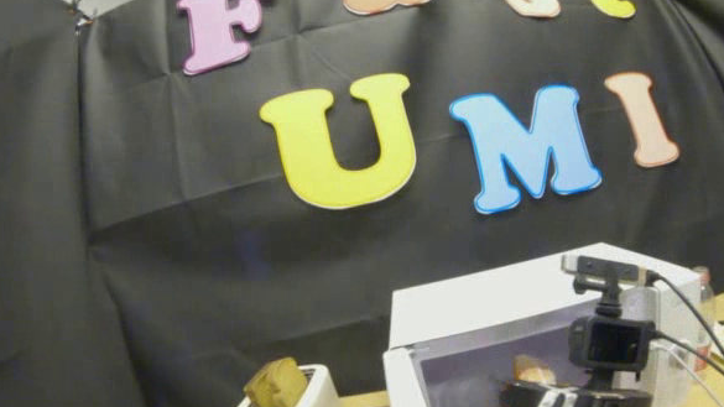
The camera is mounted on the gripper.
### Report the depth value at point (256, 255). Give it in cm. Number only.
84.7

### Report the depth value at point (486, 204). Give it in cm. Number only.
91.2

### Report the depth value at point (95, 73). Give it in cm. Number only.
91.3

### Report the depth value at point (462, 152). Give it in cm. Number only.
92.2

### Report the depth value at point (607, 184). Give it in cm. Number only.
92.0

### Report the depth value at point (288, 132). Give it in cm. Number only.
90.1

